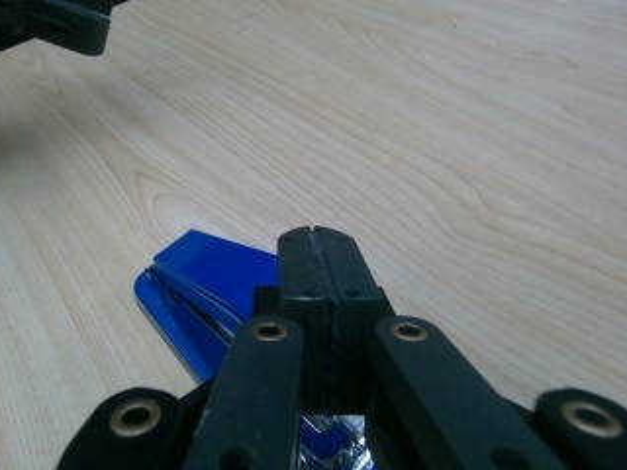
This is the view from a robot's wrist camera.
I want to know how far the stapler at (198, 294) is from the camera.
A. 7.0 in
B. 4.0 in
A
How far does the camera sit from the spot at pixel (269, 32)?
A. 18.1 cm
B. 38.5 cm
B
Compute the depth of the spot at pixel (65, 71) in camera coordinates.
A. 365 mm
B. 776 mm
A
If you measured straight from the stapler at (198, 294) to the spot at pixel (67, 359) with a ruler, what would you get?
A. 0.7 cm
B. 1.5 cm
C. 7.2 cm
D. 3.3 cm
C
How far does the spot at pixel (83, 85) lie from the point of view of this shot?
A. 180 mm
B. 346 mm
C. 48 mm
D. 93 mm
B
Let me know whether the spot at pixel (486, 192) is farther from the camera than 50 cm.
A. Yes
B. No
B
